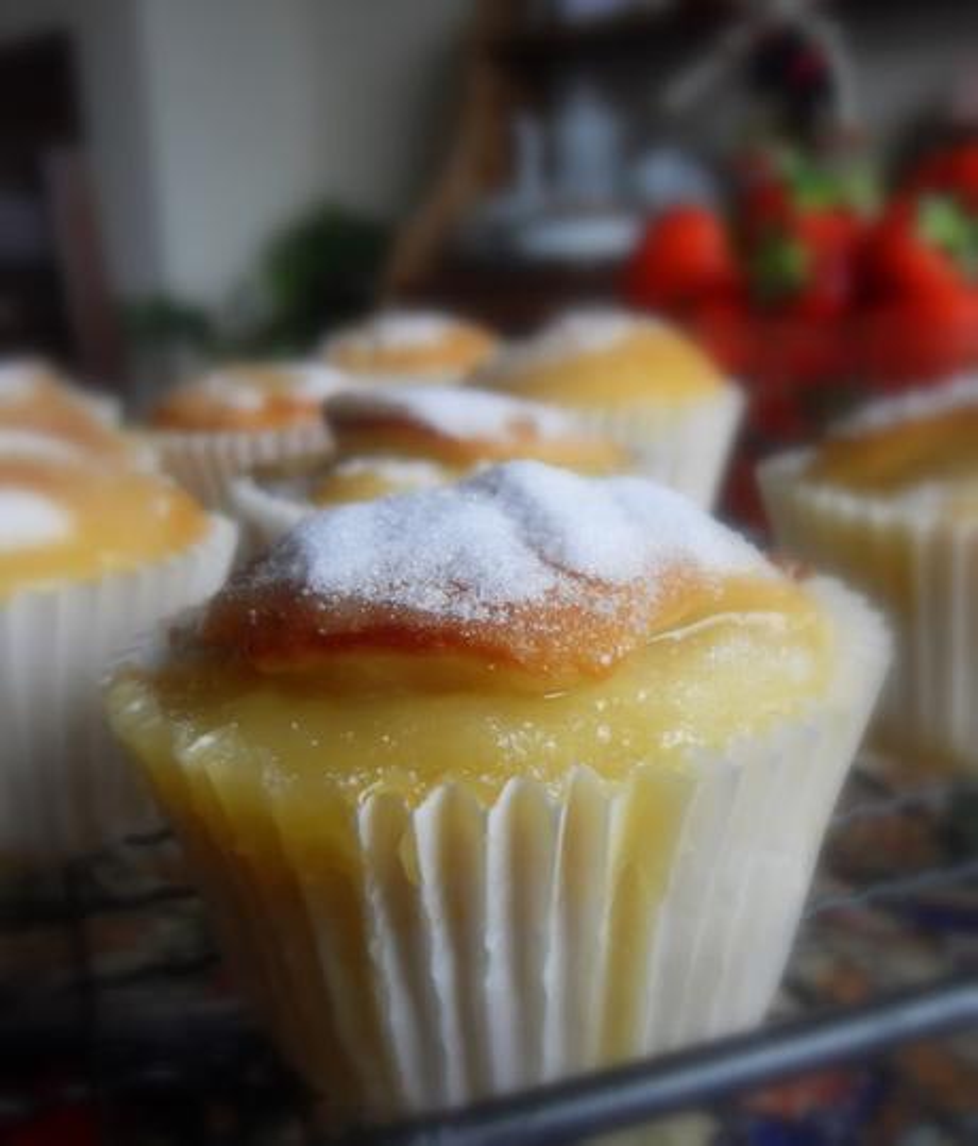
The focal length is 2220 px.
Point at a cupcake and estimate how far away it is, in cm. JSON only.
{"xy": [504, 781], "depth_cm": 21.1}
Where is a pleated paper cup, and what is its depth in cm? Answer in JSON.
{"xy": [509, 902], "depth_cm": 21.7}
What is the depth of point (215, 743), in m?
0.220
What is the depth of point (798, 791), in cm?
22.8
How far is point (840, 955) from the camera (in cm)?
26.6
